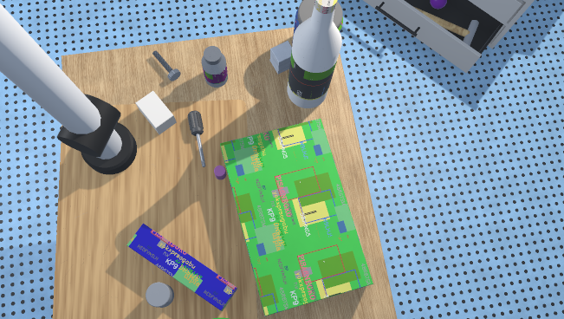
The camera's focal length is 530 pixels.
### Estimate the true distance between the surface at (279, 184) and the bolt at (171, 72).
Around 29.2 cm, point to point.

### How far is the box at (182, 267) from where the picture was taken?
The depth is 86.0 cm.

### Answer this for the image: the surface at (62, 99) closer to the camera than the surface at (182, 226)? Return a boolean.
true

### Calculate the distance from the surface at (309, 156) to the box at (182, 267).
About 27.9 cm, straight-line.

